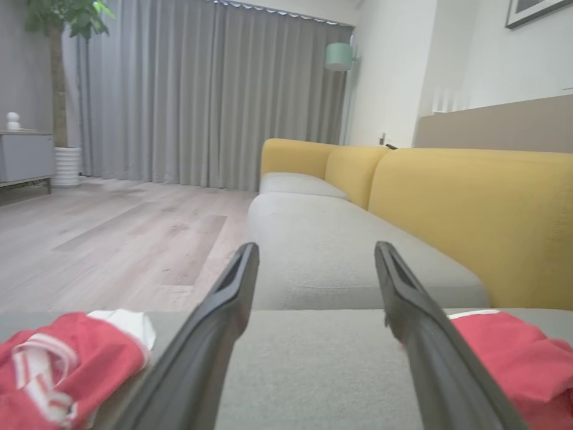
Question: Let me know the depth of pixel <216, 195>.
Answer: ~3.12 m

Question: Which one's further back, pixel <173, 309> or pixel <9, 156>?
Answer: Pixel <9, 156>

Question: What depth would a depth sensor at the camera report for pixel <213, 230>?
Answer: ~1.98 m

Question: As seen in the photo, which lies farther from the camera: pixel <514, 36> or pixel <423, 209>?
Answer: Pixel <514, 36>

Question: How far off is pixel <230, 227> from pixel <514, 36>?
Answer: ~1.96 m

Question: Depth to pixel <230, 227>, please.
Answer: ~2.07 m

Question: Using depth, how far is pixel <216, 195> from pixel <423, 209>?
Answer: ~2.39 m

